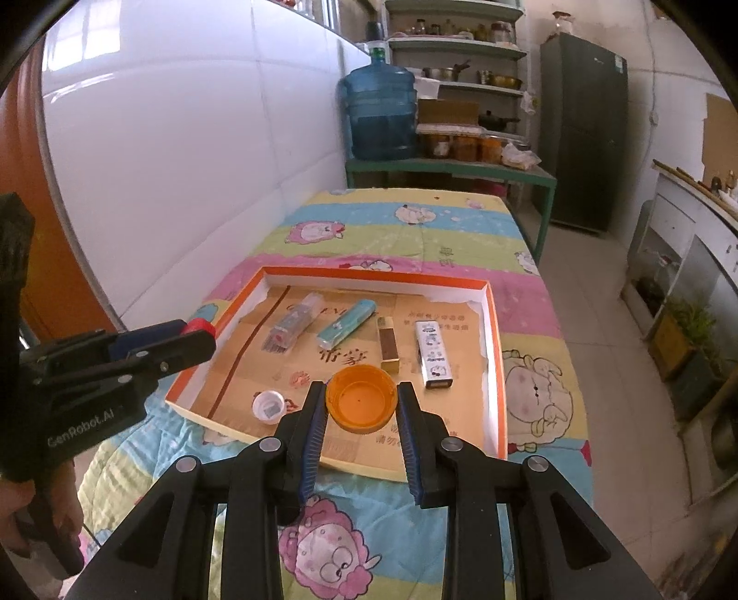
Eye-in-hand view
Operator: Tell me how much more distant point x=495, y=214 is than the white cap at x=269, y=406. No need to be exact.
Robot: 30 cm
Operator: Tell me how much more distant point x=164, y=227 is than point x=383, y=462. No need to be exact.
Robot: 10 cm
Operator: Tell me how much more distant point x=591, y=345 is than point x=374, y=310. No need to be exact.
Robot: 54 cm
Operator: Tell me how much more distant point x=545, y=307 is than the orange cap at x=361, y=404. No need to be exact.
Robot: 20 cm
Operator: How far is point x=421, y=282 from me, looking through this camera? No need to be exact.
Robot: 33 cm
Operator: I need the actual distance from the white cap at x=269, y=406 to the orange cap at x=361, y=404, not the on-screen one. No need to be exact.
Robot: 16 cm
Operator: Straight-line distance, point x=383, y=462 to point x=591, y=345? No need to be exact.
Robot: 113 cm
